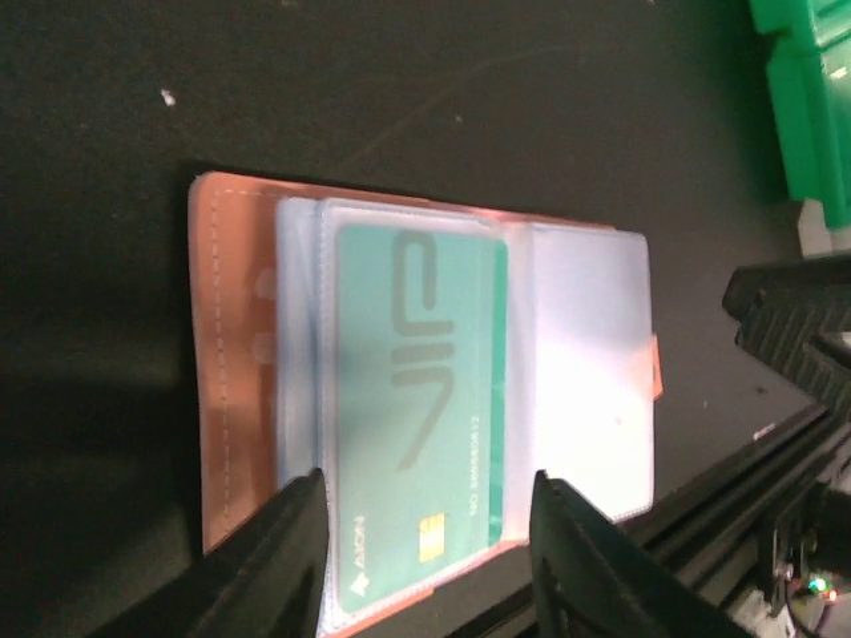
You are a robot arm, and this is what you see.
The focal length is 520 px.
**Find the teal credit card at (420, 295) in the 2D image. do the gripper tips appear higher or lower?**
Lower

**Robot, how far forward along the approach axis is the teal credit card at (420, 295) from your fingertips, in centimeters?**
About 4.1 cm

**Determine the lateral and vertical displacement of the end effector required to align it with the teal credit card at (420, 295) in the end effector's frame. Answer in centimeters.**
Left 0.3 cm and up 2.4 cm

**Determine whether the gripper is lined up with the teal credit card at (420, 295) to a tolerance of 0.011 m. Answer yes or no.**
No

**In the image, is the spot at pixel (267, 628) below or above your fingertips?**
Below

